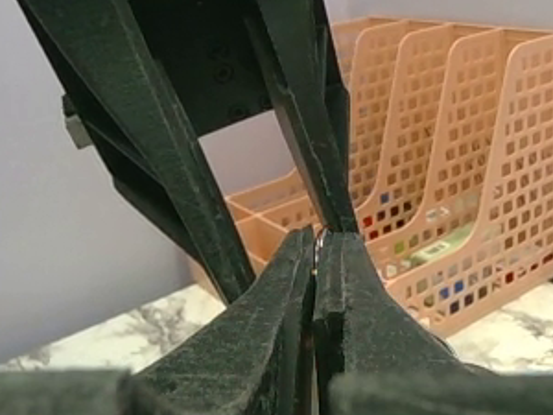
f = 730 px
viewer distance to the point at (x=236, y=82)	21.3 cm
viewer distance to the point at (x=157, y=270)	92.9 cm
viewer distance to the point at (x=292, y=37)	16.4 cm
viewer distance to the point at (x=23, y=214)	82.7 cm
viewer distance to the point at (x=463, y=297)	73.0 cm
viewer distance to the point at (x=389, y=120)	83.2 cm
